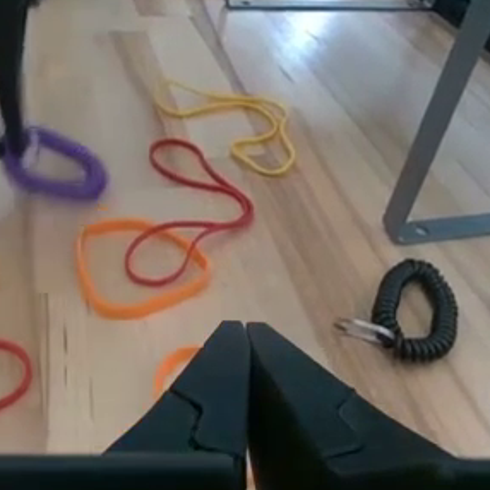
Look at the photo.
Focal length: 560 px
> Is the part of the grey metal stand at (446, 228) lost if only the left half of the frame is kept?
yes
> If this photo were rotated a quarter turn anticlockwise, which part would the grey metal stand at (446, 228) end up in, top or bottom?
top
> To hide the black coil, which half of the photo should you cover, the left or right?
right
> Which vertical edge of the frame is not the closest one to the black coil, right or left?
left
